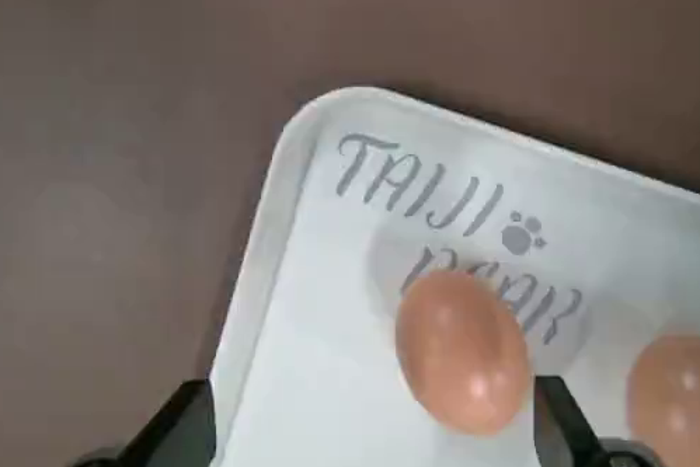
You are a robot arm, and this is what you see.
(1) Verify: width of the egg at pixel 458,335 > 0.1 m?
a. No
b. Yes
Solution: a.
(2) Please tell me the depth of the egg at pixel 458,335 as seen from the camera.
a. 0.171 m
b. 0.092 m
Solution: a.
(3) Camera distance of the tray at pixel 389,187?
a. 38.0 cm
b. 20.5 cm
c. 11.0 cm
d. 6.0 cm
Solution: b.
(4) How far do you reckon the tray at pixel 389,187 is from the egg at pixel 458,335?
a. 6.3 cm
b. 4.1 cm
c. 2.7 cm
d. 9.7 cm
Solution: a.
